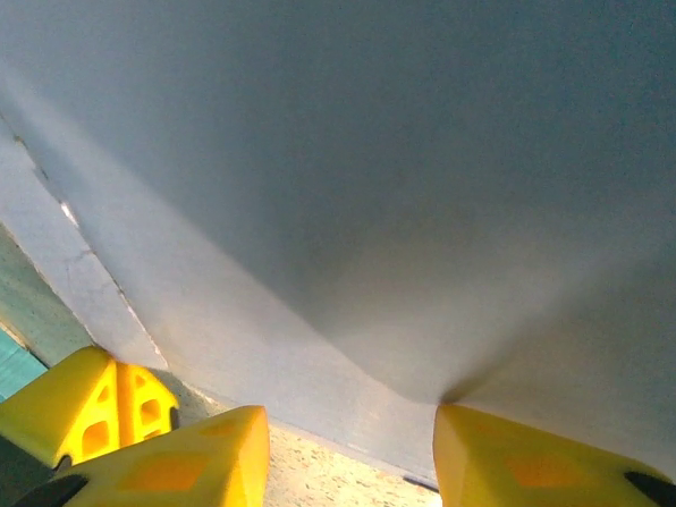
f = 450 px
Estimate depth: point x=184, y=166.
3.2 inches or so.
So which is further, point x=155, y=290 or point x=99, y=77?
Looks like point x=155, y=290.
What's the distance to point x=186, y=69 from the camera position?
Looks like 2.7 inches.
I'd like the distance from the camera to point x=19, y=128.
It's roughly 3.8 inches from the lens.
Checking: how far is point x=15, y=415 from my camera right now?
About 5.8 inches.
How far does point x=99, y=77 sit from point x=155, y=290?
Around 2.3 inches, point to point.
Can you tell how far point x=243, y=506 is from the camera?
Roughly 2.9 inches.
